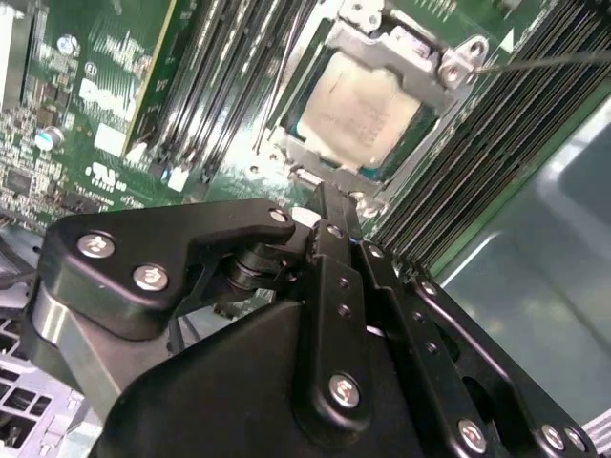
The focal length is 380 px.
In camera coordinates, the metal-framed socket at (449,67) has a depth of 6.2 in.
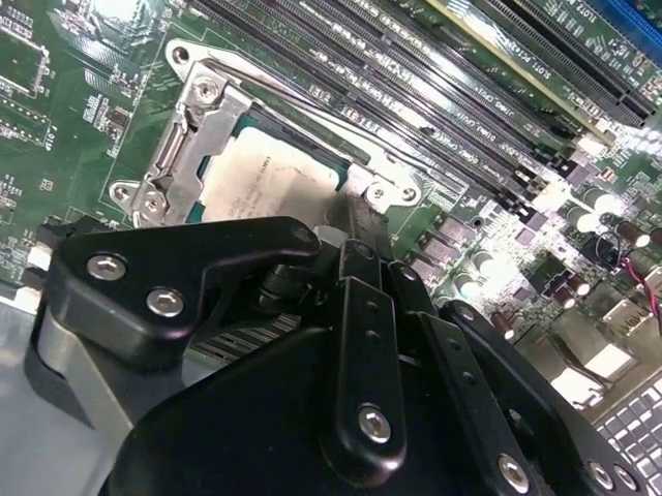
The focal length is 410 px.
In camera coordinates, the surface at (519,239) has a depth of 6.8 in.
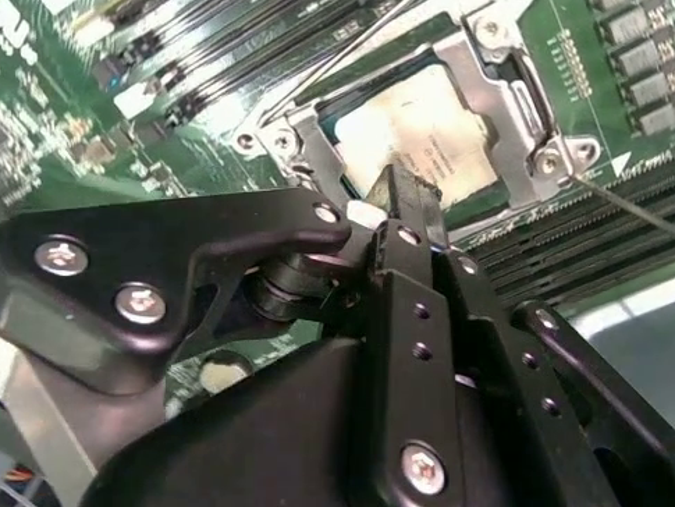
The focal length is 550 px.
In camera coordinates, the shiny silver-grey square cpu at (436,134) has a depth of 6.6 in.
